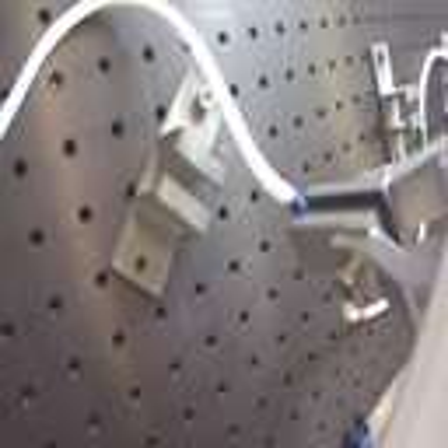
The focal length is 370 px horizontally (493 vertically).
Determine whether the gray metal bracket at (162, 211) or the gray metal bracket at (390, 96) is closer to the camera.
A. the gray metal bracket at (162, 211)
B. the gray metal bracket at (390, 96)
A. the gray metal bracket at (162, 211)
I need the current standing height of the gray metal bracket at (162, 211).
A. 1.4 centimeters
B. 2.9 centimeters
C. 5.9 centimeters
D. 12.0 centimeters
B. 2.9 centimeters
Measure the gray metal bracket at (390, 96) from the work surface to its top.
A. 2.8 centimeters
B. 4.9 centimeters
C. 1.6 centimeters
A. 2.8 centimeters
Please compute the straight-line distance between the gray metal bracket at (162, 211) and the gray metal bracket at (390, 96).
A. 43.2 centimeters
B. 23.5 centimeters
B. 23.5 centimeters
